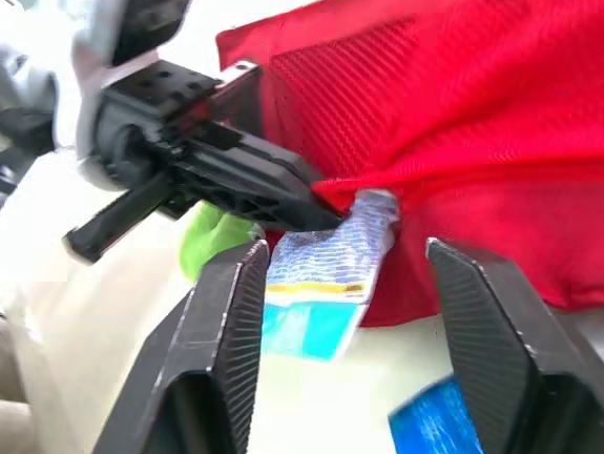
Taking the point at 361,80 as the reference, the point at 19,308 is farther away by 19.4cm.
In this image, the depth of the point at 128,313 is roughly 26.1cm.
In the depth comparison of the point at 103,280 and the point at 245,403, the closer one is the point at 245,403.
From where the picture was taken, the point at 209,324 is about 6.4cm away.
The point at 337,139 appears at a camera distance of 17.7cm.
